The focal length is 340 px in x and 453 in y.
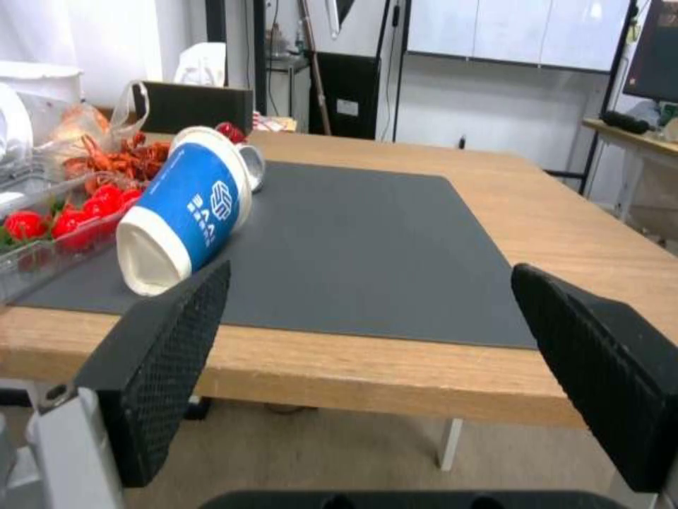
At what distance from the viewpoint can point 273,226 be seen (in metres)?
0.392

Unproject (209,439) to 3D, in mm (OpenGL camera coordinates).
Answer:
(-399, -417, -1053)

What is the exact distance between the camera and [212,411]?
3.702 feet

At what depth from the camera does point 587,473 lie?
1.059 metres

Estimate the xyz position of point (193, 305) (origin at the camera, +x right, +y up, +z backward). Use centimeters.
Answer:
(-3.6, -0.8, -8.4)

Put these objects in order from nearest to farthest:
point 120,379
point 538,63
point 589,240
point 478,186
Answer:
point 120,379 < point 589,240 < point 478,186 < point 538,63

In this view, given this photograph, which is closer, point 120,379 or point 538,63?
point 120,379

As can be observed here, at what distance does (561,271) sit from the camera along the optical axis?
14.09 inches

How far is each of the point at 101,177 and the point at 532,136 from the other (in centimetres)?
313.5

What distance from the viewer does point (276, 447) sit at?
1.053 metres

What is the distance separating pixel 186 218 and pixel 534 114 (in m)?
3.139

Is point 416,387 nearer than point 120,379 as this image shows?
No

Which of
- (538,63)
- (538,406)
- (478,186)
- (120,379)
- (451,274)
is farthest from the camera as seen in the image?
(538,63)

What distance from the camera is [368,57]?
8.199 ft

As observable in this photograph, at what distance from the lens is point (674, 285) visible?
345 millimetres

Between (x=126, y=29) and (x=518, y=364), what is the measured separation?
0.856 metres

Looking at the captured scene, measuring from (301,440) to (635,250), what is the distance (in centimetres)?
93.0

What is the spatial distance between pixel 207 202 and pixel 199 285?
21.3 centimetres

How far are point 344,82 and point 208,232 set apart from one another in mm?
2521

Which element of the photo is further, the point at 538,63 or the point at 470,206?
the point at 538,63

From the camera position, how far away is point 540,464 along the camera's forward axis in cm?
107.5

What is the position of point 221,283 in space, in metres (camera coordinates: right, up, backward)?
(-0.035, -0.005, -0.102)

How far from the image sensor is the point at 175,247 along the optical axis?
254 millimetres
